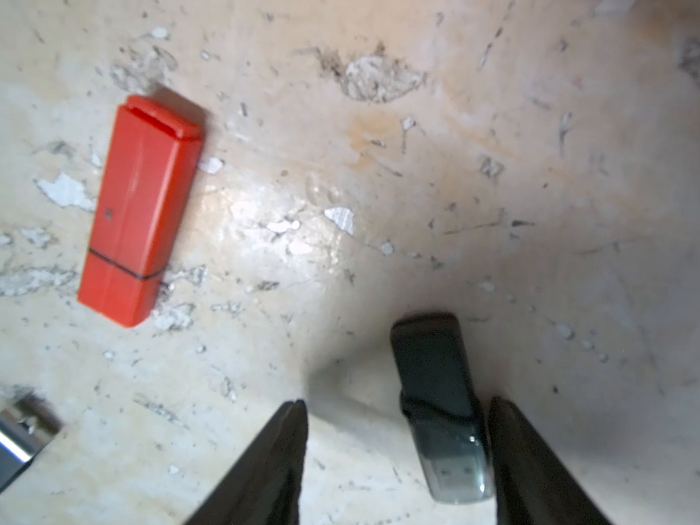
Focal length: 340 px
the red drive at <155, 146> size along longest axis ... 5.4 centimetres
